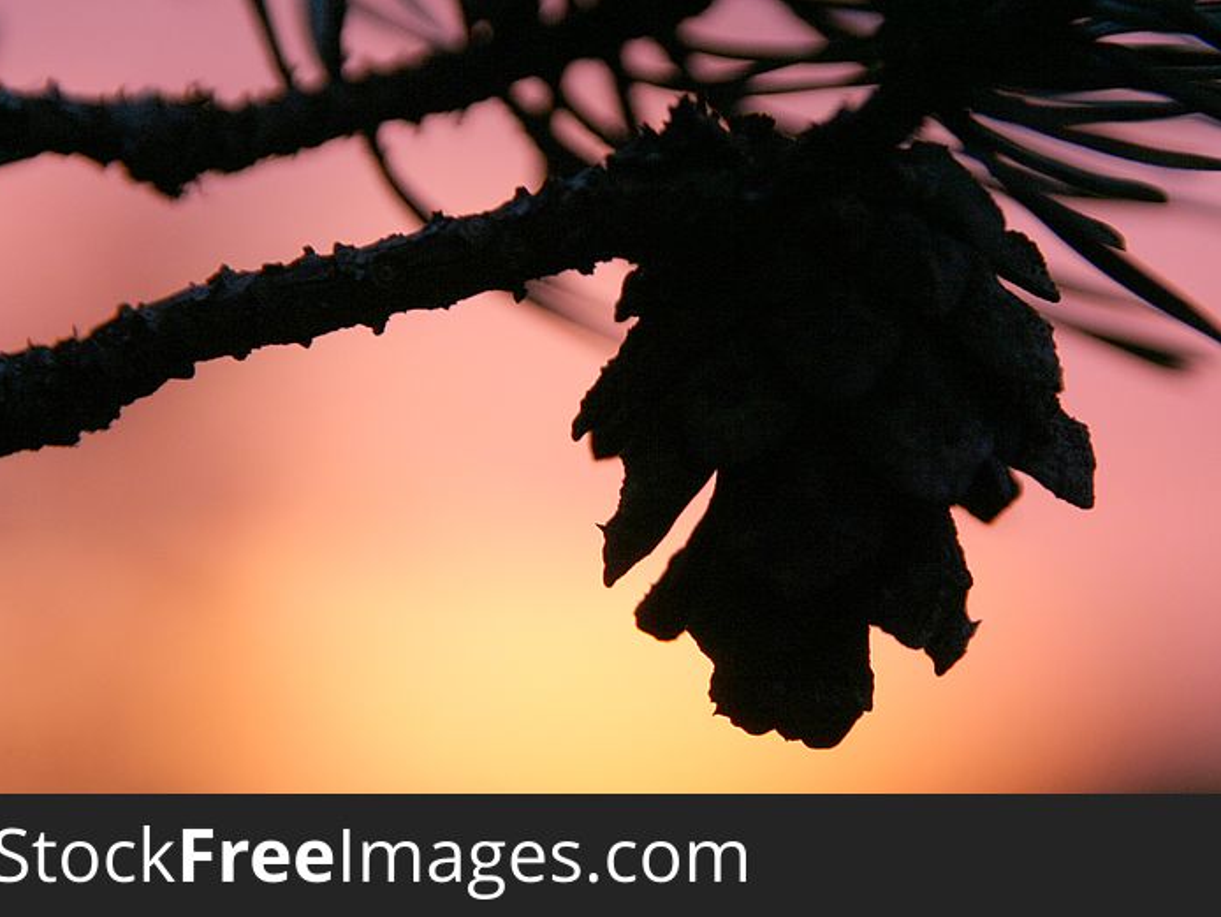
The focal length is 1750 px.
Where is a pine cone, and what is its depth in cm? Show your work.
Location: (827, 419)
Endpoints: (775, 726), (870, 166)
Size in pixels = √((870 − 775)² + (726 − 166)²) = 568 px
Actual size ≈ 4.7 cm
Distance = focal length × actual size / size in pixels = 1750 × 4.7 / 568 = 14.5 cm
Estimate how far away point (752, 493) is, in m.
0.146
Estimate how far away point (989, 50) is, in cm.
13.1
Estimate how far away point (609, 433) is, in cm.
15.0
